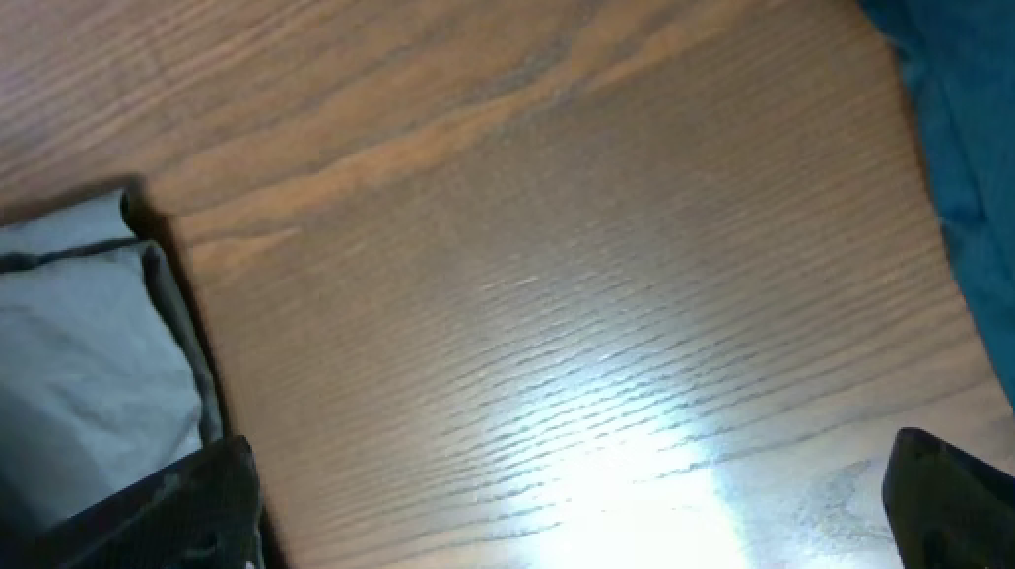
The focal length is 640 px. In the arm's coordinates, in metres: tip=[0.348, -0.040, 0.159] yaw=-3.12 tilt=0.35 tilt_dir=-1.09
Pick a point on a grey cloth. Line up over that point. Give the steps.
Grey cloth: at (79, 390)
Where the gripper would land: (635, 290)
Error right in the image ≈ -0.274 m
Error up in the image ≈ -0.059 m
Image right, in the arm's axes = (cos(yaw), sin(yaw)) = (cos(-3.12), sin(-3.12)) = (-1.000, -0.022)
Image up, in the arm's axes = (-sin(yaw), cos(yaw)) = (0.022, -1.000)
Move = error right × image right + error up × image up = -0.274 × (-1.000, -0.022) + (-0.059) × (0.022, -1.000) = (0.273, 0.065) m
Goal = tip + move = (0.348, -0.040) + (0.273, 0.065) = (0.621, 0.025) m
Length of the move = √(0.273² + 0.065²) = 0.281 m
Already lined up (within 0.02 m)? 0.281 ≥ 0.02, so no
